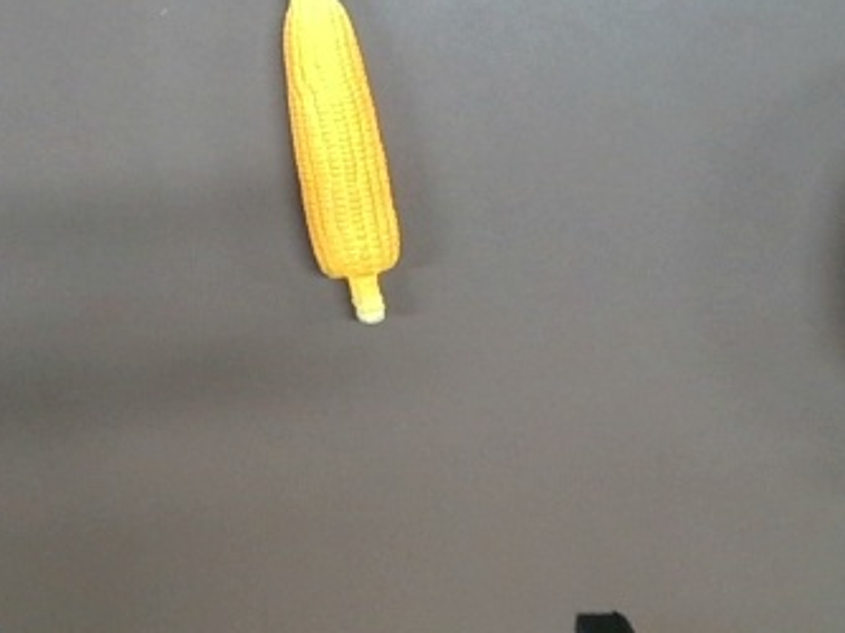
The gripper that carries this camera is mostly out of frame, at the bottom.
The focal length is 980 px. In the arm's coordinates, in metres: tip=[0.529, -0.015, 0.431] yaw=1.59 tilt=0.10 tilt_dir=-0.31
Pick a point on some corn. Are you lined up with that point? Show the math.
Corn: pixel (352, 219)
Going straight down, the gripper lands at: (351, 233)
Offset right in the image ≈ 0.000 m
Offset up in the image ≈ 0.008 m
Image right, in the arm's axes = (cos(yaw), sin(yaw)) = (cos(1.59), sin(1.59)) = (-0.019, 1.000)
Image up, in the arm's axes = (-sin(yaw), cos(yaw)) = (-1.000, -0.019)
Move = offset right × image right + offset up × image up = 0.000 × (-0.019, 1.000) + 0.008 × (-1.000, -0.019) = (-0.008, 0.000) m
Goal = tip + move = (0.529, -0.015) + (-0.008, 0.000) = (0.521, -0.015) m
Length of the move = √((-0.008)² + 0.000²) = 0.008 m
Lined up (within 0.02 m)? 0.008 < 0.02, so yes
